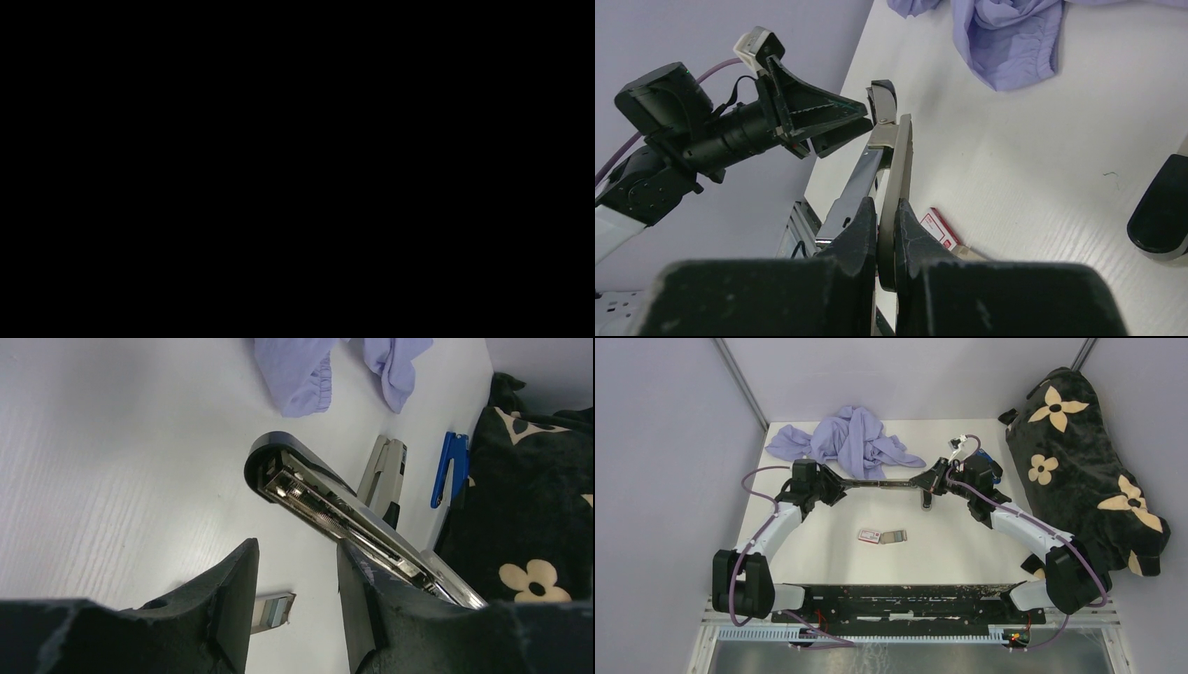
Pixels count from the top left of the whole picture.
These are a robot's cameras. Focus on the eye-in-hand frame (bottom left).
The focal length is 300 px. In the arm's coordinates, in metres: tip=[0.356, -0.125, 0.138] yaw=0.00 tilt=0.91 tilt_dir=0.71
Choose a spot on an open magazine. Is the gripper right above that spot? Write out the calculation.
Open magazine: at (314, 506)
Where the gripper would land: (184, 492)
Offset right in the picture ≈ 0.007 m
Offset up in the picture ≈ 0.019 m, after correcting for the viewing angle (in raw pixels, the point is below the landing spot)
Picture right, in the arm's axes = (cos(yaw), sin(yaw)) = (cos(0.00), sin(0.00)) = (1.000, 0.000)
Picture up, in the arm's axes = (-sin(yaw), cos(yaw)) = (0.000, 1.000)
Move = offset right · picture right + offset up · picture up = 0.007 · (1.000, 0.000) + 0.019 · (0.000, 1.000) = (0.007, 0.019) m
New position = tip + move = (0.356, -0.125) + (0.007, 0.019) = (0.363, -0.106) m
Length of the move = √(0.007² + 0.019²) = 0.02025 m
Lined up (within 0.02 m)? 0.02025 ≥ 0.02, so no
